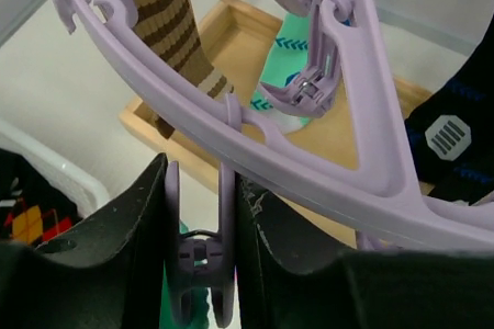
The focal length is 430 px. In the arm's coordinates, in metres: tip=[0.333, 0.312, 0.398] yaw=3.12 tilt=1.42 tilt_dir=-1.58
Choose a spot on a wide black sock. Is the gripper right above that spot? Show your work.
Wide black sock: pixel (471, 116)
Going straight down, the gripper lands at: (201, 162)
Gap right in the image ~ 0.246 m
Gap up in the image ~ 0.159 m
Image right, in the arm's axes = (cos(yaw), sin(yaw)) = (cos(3.12), sin(3.12)) = (-1.000, 0.022)
Image up, in the arm's axes = (-sin(yaw), cos(yaw)) = (-0.022, -1.000)
Move = gap right * image right + gap up * image up = 0.246 * (-1.000, 0.022) + 0.159 * (-0.022, -1.000) = (-0.249, -0.154) m
Target = tip + move = (0.333, 0.312) + (-0.249, -0.154) = (0.084, 0.158) m
Distance to move = sqrt((-0.249)**2 + (-0.154)**2) = 0.293 m
Lined up (within 0.02 m)? 0.293 >= 0.02, so no
